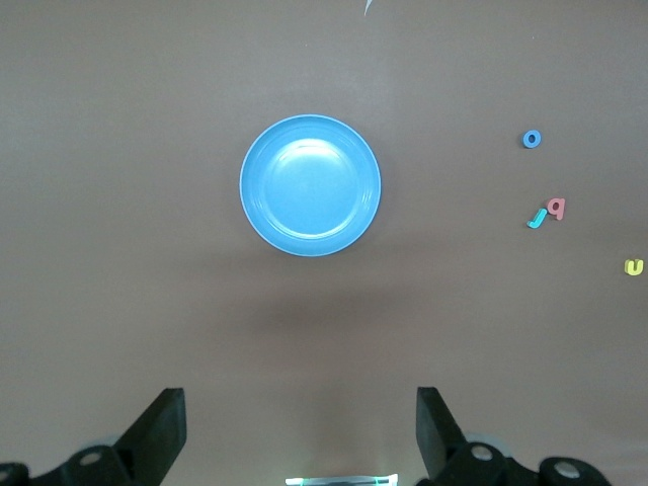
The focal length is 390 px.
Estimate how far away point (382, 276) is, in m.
0.604
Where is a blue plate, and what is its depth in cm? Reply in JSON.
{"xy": [309, 171], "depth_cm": 56.2}
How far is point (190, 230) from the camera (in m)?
0.583
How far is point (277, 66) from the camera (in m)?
0.536
